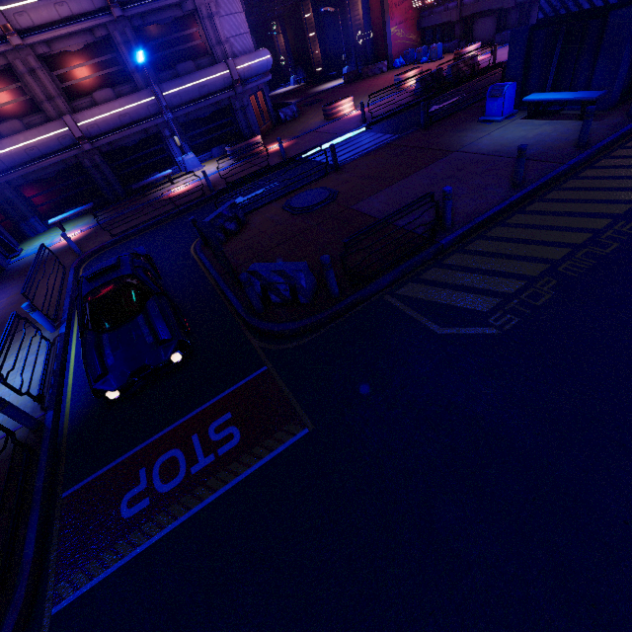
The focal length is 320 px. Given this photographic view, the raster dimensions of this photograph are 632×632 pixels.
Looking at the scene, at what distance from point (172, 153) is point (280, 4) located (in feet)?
68.4

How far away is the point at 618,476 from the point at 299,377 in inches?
182

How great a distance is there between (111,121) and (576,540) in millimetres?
24470

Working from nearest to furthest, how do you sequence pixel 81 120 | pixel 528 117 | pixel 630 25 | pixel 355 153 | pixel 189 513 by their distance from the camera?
pixel 189 513 → pixel 630 25 → pixel 528 117 → pixel 355 153 → pixel 81 120

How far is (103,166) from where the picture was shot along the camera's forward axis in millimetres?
19281

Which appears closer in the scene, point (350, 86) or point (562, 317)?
point (562, 317)

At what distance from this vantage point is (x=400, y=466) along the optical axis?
14.7 ft

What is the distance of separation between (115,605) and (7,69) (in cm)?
2389

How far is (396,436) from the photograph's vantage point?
15.7 feet

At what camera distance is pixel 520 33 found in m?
12.0

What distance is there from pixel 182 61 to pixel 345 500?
24.7 metres

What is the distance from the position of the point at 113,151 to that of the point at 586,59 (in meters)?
23.6

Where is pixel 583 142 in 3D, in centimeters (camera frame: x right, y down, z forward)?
(798, -518, 945)

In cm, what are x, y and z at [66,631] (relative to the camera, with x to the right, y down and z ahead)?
(-320, 404, 405)

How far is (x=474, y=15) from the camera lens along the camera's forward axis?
88.1 ft

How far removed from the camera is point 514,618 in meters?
3.16

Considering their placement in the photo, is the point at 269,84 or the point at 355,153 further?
the point at 269,84

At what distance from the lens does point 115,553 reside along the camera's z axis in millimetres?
4598

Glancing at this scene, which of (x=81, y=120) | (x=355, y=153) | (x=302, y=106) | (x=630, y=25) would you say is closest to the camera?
(x=630, y=25)

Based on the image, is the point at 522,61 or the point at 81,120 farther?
the point at 81,120

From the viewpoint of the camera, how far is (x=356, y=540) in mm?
3967

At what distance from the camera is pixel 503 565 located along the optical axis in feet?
11.4

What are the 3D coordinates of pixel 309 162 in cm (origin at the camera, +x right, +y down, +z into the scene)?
(-33, -793, 1633)
